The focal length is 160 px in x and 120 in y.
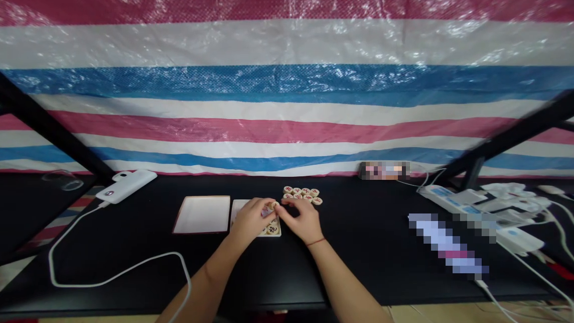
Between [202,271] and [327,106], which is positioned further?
[327,106]

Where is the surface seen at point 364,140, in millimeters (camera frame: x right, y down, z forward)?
(192, -71, 460)

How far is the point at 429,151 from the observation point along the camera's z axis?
2.010 feet

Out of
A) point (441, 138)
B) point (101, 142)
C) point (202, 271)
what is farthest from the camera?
point (441, 138)

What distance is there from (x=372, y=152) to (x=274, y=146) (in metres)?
0.329

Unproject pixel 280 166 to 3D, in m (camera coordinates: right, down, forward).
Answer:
(-0.023, 0.020, 0.472)

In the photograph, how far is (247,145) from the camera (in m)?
0.394

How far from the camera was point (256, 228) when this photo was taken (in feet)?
1.009

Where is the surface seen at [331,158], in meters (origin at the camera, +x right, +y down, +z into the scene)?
(0.131, -0.010, 0.524)

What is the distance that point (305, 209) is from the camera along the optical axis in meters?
0.345

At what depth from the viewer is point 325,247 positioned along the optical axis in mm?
322

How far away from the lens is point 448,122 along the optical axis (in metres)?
0.498

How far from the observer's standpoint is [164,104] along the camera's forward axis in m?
0.293

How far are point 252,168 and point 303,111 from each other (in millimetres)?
233

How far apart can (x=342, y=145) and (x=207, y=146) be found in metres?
0.359

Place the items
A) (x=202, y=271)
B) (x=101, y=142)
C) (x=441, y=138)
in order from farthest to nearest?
1. (x=441, y=138)
2. (x=101, y=142)
3. (x=202, y=271)

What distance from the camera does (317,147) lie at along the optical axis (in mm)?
449

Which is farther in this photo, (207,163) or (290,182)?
(290,182)

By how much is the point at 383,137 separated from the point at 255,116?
33.5 cm

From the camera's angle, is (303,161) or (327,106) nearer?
(327,106)

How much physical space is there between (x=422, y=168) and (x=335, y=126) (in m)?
0.470

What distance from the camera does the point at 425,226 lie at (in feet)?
1.596

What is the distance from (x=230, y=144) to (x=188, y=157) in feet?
0.454
